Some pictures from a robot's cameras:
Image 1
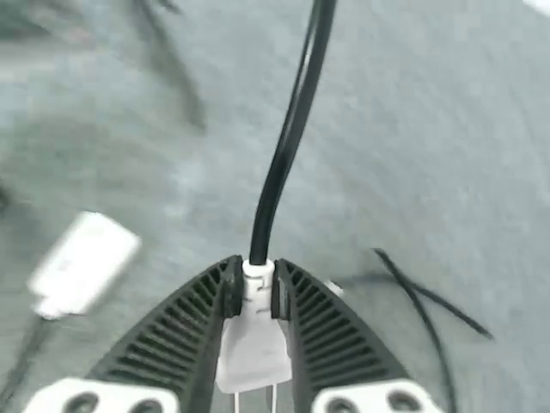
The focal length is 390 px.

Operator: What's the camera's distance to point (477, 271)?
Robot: Close to 29.6 cm.
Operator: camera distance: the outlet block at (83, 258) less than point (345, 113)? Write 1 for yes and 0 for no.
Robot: 1
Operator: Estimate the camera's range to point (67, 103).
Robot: It's 24.3 cm away.
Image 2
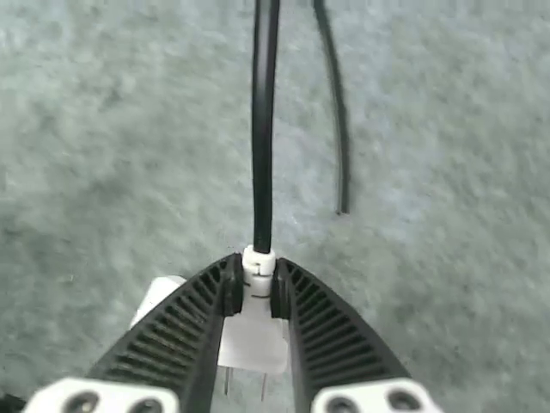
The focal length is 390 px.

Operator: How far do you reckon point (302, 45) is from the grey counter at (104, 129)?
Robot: I'd say 10.9 cm.
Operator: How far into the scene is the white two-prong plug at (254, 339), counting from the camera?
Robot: About 12.9 cm from the camera.
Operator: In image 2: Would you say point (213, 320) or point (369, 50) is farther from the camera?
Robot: Point (369, 50) is further.
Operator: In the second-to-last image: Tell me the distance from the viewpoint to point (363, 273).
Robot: Maybe 27.0 cm.
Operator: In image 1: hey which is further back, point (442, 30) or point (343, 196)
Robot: It would be point (442, 30).
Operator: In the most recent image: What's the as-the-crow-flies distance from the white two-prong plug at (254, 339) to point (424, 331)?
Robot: Around 8.4 cm, point to point.
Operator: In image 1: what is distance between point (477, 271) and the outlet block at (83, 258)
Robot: approx 27.3 cm
